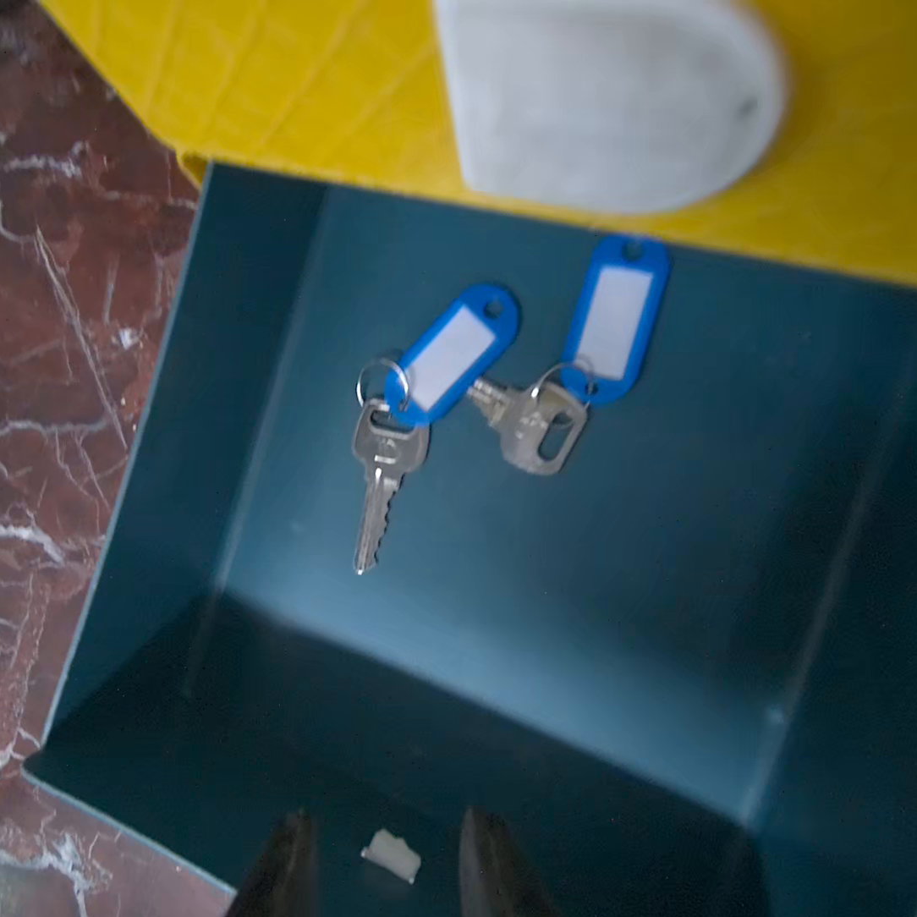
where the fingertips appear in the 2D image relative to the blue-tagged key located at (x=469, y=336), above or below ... below
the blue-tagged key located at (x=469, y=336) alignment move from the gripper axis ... right: 2.6 cm, then up: 5.2 cm
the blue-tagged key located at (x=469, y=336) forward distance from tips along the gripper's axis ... 12.7 cm
